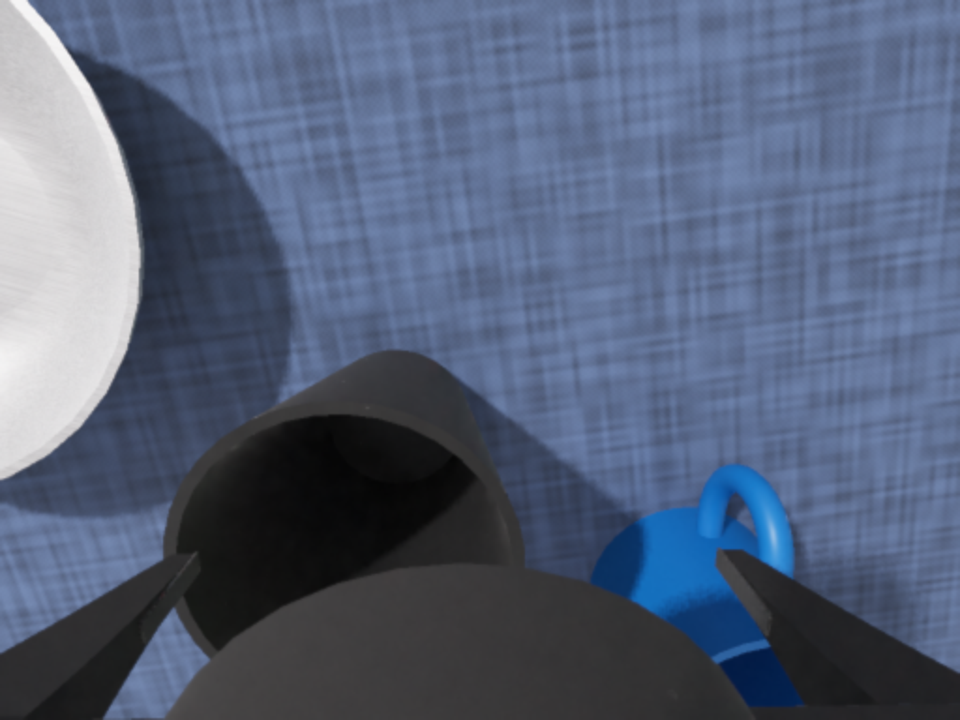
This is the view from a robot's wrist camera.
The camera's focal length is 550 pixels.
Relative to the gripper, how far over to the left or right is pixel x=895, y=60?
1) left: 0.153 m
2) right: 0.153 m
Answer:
2
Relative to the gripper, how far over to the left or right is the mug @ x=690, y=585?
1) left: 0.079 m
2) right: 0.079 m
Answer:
2
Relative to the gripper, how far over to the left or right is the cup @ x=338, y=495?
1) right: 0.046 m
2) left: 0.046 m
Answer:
2
